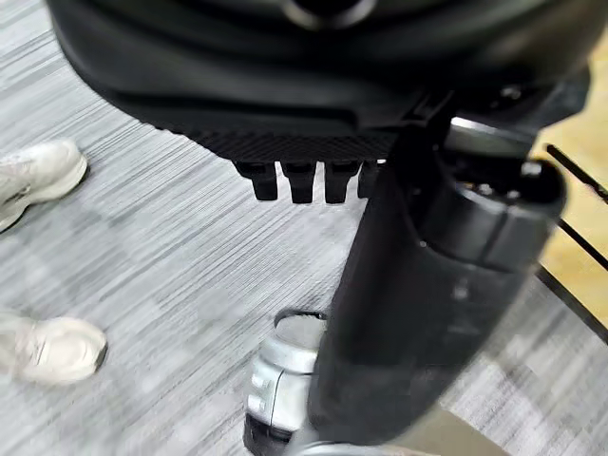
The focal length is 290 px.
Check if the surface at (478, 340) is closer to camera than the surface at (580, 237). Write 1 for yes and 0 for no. 1
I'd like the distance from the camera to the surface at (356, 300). roughly 73 mm
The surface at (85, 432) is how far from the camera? roughly 512 mm
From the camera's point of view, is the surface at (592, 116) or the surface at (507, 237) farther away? the surface at (592, 116)
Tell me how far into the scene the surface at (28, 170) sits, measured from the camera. roughly 585 mm
